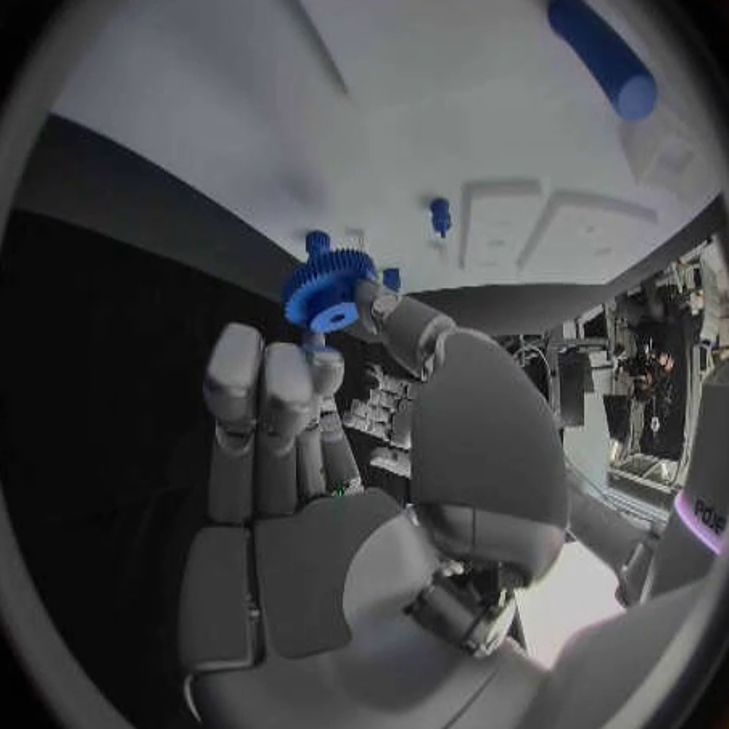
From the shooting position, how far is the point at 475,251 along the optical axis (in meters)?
0.171

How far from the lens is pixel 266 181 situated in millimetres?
107

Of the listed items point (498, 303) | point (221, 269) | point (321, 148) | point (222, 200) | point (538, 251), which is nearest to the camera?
point (321, 148)

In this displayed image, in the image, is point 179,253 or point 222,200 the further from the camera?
point 179,253

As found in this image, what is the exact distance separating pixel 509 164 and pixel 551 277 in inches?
6.89

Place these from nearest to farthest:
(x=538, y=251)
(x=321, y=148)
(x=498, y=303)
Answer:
1. (x=321, y=148)
2. (x=538, y=251)
3. (x=498, y=303)

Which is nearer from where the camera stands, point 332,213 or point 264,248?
point 332,213

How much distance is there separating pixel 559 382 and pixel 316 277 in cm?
135.9

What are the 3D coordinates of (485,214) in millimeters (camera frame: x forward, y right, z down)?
(122, 83, -82)

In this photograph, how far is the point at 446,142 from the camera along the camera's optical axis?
8.4 centimetres

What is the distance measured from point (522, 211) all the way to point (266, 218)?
0.183 m

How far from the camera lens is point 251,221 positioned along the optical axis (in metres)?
0.140

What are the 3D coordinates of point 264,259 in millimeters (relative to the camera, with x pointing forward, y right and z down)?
(210, -108, -91)

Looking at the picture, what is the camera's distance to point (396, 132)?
3.25 inches

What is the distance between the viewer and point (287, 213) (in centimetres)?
13.8

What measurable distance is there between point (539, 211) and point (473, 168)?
0.059 m

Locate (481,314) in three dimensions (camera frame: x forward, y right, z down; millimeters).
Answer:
(381, 227, -78)

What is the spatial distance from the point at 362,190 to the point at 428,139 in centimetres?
5.0

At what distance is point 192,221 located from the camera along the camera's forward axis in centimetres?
13.1

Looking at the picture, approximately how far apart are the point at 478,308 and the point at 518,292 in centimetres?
8.6

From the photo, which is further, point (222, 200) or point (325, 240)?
point (325, 240)

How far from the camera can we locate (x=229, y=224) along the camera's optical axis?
0.482 feet

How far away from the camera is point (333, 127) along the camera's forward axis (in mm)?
80
